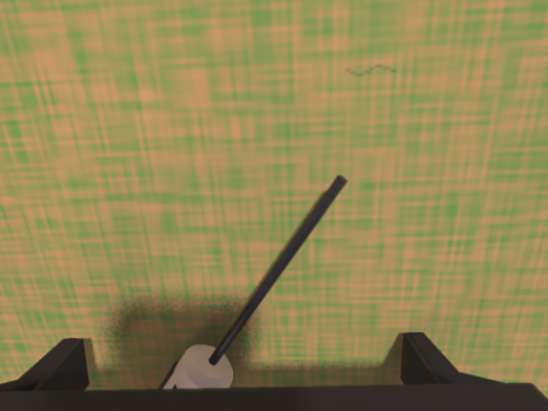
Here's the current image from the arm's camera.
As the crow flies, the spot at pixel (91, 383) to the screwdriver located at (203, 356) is 5.5 centimeters.
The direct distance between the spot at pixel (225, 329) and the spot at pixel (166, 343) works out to 2.3 centimeters.
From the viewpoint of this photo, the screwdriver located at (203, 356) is 12.9 centimeters away.
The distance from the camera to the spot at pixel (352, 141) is 11.0 centimeters.
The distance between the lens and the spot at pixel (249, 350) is 14.0 centimeters.
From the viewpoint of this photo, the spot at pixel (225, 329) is 13.7 centimeters away.
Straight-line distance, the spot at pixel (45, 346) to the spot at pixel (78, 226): 5.5 centimeters.
